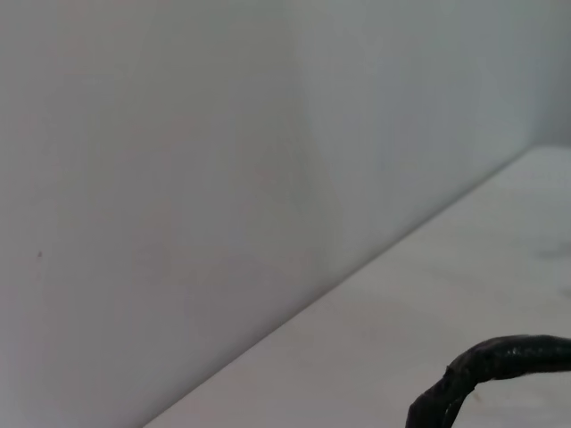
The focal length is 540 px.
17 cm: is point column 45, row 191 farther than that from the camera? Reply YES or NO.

YES

